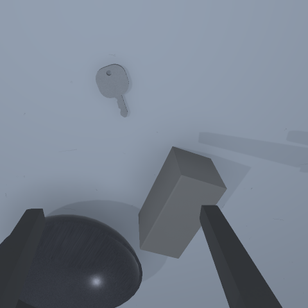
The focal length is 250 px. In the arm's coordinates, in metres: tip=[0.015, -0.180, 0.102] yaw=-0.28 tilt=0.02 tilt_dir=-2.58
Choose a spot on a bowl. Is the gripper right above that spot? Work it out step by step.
Bowl: pixel (81, 265)
Going straight down, the gripper lands at: (125, 112)
Gap right in the picture: about -0.060 m
Gap up in the picture: about -0.196 m
Picture right, in the arm's axes = (cos(yaw), sin(yaw)) = (cos(-0.28), sin(-0.28)) = (0.961, -0.276)
Picture up, in the arm's axes = (-sin(yaw), cos(yaw)) = (0.276, 0.961)
Move = gap right * picture right + gap up * picture up = -0.060 * (0.961, -0.276) + (-0.196) * (0.276, 0.961) = (-0.112, -0.172) m
New position = tip + move = (0.015, -0.180) + (-0.112, -0.172) = (-0.097, -0.352) m
Distance to move = sqrt((-0.112)^2 + (-0.172)^2) = 0.205 m
Lined up (within 0.02 m)? 0.205 >= 0.02, so no
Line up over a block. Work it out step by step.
Block: pixel (178, 202)
Going straight down, the gripper lands at: (125, 112)
Gap right in the picture: about 0.040 m
Gap up in the picture: about -0.060 m
Picture right, in the arm's axes = (cos(yaw), sin(yaw)) = (cos(-0.28), sin(-0.28)) = (0.961, -0.276)
Picture up, in the arm's axes = (-sin(yaw), cos(yaw)) = (0.276, 0.961)
Move = gap right * picture right + gap up * picture up = 0.040 * (0.961, -0.276) + (-0.060) * (0.276, 0.961) = (0.022, -0.069) m
New position = tip + move = (0.015, -0.180) + (0.022, -0.069) = (0.037, -0.249) m
Distance to move = sqrt(0.022^2 + (-0.069)^2) = 0.072 m
Already lined up (within 0.02 m)? 0.072 >= 0.02, so no
